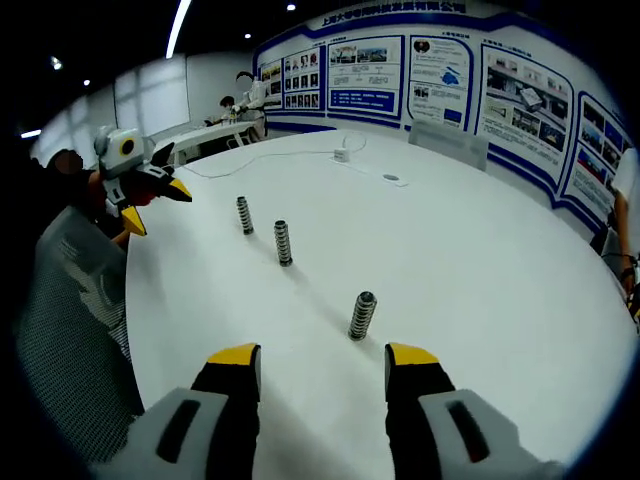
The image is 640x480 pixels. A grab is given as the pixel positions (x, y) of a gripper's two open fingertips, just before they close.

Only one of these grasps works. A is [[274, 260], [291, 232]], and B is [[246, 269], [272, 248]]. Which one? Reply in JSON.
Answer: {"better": "A", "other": "finger_hits_object"}

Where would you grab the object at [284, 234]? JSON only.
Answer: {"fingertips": [[267, 248], [299, 243]]}

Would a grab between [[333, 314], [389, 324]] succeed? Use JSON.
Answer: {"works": true}

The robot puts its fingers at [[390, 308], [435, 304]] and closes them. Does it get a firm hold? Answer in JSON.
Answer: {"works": false, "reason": "misses"}

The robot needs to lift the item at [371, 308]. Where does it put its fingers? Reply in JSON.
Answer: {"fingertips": [[339, 313], [383, 325]]}

